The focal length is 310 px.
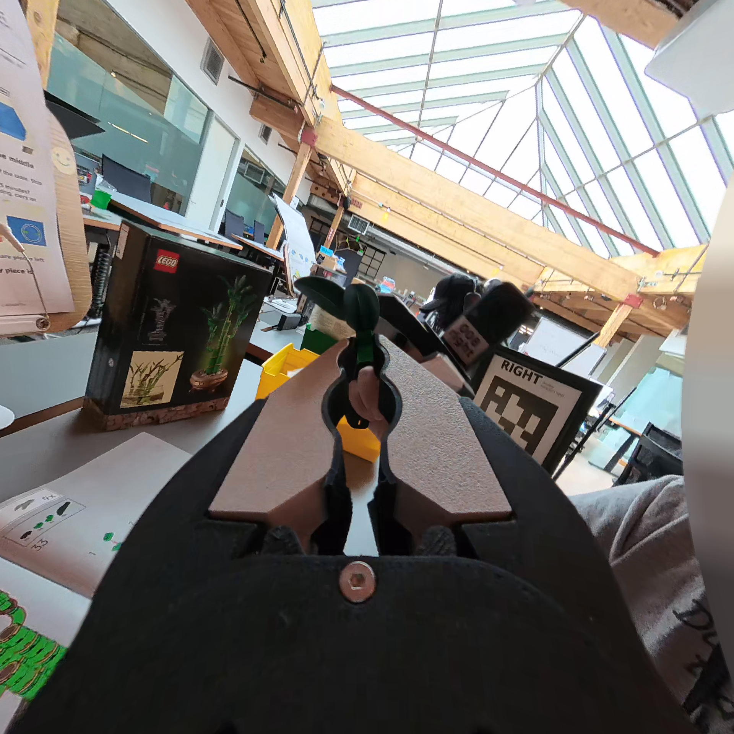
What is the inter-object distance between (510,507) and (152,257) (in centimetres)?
42.4

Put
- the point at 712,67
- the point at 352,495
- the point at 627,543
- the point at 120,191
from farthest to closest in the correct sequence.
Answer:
the point at 120,191, the point at 712,67, the point at 352,495, the point at 627,543

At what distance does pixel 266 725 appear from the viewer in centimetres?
3.8

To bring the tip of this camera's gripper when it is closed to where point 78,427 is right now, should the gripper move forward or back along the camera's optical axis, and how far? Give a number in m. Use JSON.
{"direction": "forward", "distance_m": 0.238}

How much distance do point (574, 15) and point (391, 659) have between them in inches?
249.33

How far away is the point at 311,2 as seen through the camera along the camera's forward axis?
4.306 metres

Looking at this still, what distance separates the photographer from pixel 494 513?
6.4 centimetres

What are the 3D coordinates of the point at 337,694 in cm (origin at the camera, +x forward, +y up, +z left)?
(4.0, -4.2, 0.4)

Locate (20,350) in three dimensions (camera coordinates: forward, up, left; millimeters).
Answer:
(470, 25, 529)

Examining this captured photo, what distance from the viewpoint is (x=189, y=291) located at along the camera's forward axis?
404 mm

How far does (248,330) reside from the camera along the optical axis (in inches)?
20.59

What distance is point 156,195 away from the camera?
4.924 m

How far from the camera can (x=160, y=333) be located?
399 mm

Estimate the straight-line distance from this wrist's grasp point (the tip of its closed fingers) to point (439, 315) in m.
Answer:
0.585

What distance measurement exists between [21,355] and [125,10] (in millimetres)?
5378

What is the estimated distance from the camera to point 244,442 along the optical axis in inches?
3.18

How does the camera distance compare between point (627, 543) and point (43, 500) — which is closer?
point (43, 500)

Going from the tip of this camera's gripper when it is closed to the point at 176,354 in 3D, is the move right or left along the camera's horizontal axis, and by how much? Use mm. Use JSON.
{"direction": "left", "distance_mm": 266}

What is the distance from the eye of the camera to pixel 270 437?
0.082 m

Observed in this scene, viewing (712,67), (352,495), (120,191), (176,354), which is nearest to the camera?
(176,354)

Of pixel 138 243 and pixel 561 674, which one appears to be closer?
pixel 561 674

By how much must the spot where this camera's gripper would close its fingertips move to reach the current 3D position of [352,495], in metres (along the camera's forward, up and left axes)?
(0.356, -0.226, 0.024)

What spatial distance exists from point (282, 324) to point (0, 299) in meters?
0.838

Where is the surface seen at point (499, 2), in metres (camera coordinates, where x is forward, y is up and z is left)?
(3.983, 4.720, -1.718)

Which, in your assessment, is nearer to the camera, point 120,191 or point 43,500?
point 43,500

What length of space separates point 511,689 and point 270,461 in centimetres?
5.8

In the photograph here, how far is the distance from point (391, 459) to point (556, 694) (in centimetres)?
4.5
